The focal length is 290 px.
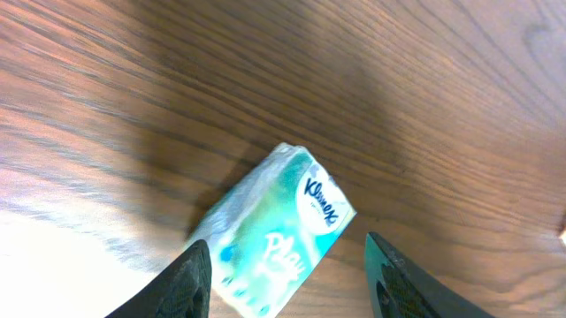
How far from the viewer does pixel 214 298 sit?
0.147 metres

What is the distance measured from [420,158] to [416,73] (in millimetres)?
63

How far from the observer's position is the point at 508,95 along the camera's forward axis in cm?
26.6

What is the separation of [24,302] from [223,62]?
0.133 meters

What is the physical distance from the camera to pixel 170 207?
137mm

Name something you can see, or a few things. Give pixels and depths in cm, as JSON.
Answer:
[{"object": "tissue pack", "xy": [269, 238], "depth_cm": 12.4}]

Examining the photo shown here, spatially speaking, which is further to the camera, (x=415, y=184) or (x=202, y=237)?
(x=415, y=184)

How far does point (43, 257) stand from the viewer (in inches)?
4.56

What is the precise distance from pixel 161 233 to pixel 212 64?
8.6 cm

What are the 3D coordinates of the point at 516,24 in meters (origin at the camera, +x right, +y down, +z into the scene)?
(0.224, -0.127, 0.271)

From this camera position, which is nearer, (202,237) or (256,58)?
(202,237)

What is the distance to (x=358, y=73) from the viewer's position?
0.186 meters

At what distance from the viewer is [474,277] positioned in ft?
0.805

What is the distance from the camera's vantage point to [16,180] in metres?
0.112

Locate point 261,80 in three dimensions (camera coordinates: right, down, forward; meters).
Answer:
(-0.010, -0.042, 0.156)

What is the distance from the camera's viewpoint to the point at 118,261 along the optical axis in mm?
127

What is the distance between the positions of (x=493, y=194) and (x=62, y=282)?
31.5 centimetres

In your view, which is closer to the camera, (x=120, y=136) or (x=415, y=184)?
(x=120, y=136)
